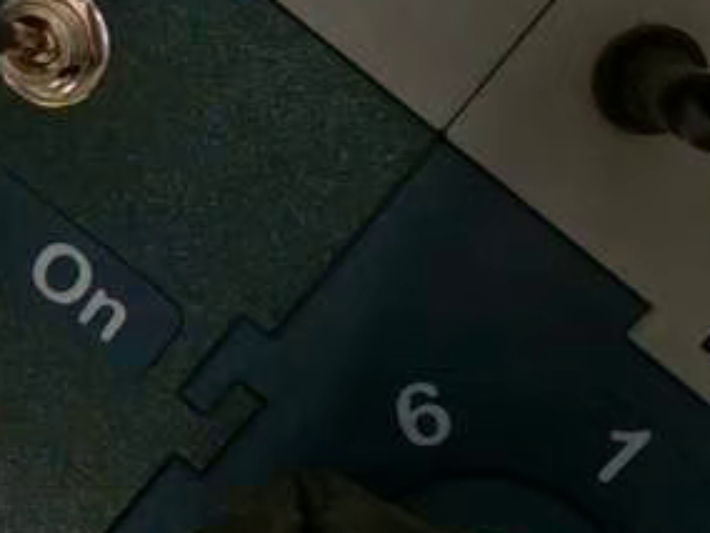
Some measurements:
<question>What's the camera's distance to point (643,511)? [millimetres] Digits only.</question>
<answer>154</answer>
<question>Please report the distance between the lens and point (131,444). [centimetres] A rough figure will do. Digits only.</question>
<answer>16</answer>
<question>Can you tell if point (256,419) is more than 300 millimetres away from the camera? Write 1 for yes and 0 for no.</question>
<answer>0</answer>
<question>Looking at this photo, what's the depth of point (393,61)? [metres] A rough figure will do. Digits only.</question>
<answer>0.14</answer>
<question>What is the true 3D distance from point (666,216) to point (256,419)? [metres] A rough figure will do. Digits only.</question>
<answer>0.06</answer>
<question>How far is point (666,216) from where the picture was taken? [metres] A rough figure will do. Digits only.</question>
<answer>0.14</answer>
